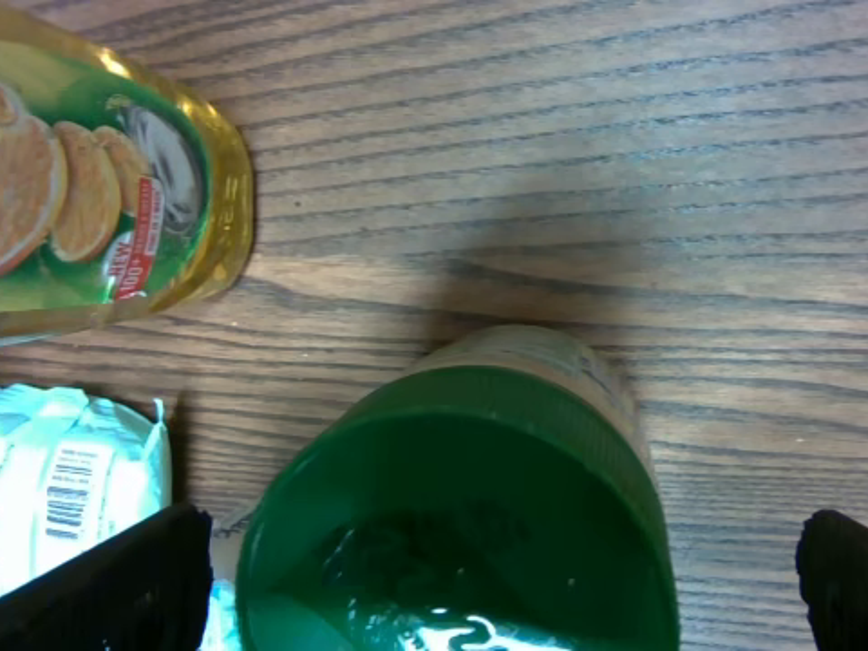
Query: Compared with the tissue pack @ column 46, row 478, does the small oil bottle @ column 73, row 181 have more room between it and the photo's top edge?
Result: no
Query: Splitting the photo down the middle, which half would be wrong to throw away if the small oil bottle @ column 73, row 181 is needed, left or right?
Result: left
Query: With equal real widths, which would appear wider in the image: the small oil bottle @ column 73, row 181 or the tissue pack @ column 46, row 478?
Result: the small oil bottle
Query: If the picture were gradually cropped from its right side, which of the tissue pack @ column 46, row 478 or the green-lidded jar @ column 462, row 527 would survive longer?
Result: the tissue pack
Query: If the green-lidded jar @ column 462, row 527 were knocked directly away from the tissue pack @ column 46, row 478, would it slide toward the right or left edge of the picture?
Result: right
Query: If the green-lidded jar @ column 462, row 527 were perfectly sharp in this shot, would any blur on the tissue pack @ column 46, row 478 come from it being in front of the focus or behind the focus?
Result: behind the focus
